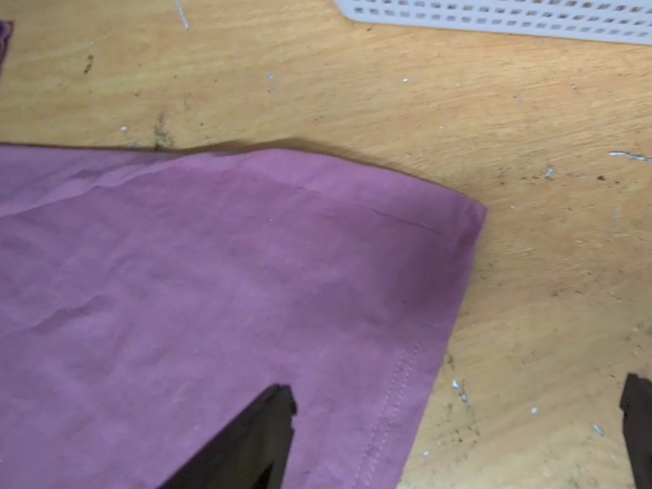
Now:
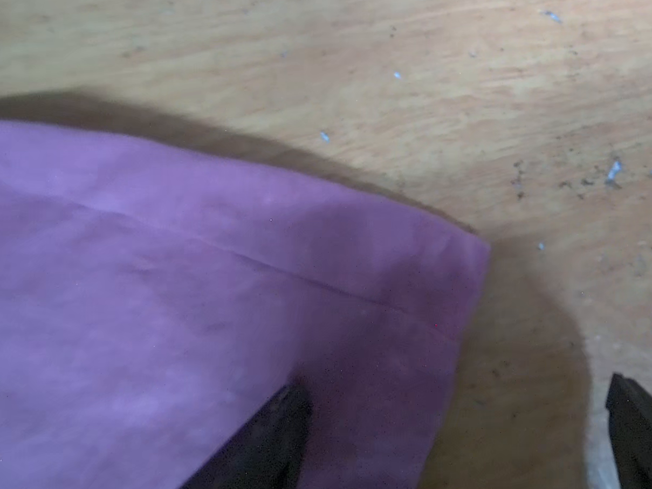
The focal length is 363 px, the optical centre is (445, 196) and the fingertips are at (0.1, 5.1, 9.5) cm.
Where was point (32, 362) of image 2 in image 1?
[281, 254]
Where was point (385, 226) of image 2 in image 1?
[439, 197]
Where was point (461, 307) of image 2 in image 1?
[474, 234]
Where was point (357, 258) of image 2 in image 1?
[426, 211]
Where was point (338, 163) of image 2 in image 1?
[413, 168]
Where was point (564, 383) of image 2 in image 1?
[524, 271]
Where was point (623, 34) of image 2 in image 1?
[553, 106]
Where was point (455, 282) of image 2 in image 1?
[472, 223]
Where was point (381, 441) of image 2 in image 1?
[438, 293]
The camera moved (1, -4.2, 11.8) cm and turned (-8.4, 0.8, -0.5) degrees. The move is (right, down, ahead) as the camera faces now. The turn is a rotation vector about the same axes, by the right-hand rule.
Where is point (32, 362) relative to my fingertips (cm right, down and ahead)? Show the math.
Match in image 1: (281, 254)
Lens distortion: small
Corrected for the turn = (281, 254) rotated by (8.4, -0.8, 0.5) degrees = (277, 199)
Disparity in x = 277 - 32 = 245 px
Pixels from centre = 277 - 445 = -168 px
Depth = (focal length × move right - pixels from centre × move ahead) / disparity = (363 × 1 - (-168) × 11.8) / 245 = (363 - (-1982.4)) / 245 = 2345.4 / 245 = 9.6 cm
Right of the camera ≈ -11.0 cm
Down from the camera ≈ 4.1 cm
Offset = (right, down, depth) - fingertips = (-11.0, 4.1, 9.6) - (0.1, 5.1, 9.5) = (-11.1, -1.0, 0.1) cm
Between the fingers? no
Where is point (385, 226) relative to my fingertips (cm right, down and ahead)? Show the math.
Match in image 1: (439, 197)
Lens distortion: small
Corrected for the turn = (439, 197) rotated by (8.4, -0.8, 0.5) degrees = (434, 143)
Disparity in y = 143 - 226 = -83 px
Pixels from centre = 143 - 196 = -53 px
Depth = (focal length × move down - pixels from centre × move ahead) / disparity = (363 × (-4.2) - (-53) × 11.8) / (-83) = (-1524.6 - (-625.4)) / (-83) = -899.2 / (-83) = 10.8 cm
Right of the camera = (x - centre x) × depth / focal length = (385 - 445) × 10.8 / 363 = -1.8 cm
Down from the camera = (y - centre y) × depth / focal length = (226 - 196) × 10.8 / 363 = 0.9 cm
Offset = (right, down, depth) - fingertips = (-1.8, 0.9, 10.8) - (0.1, 5.1, 9.5) = (-1.9, -4.2, 1.3) cm
Between the fingers? no
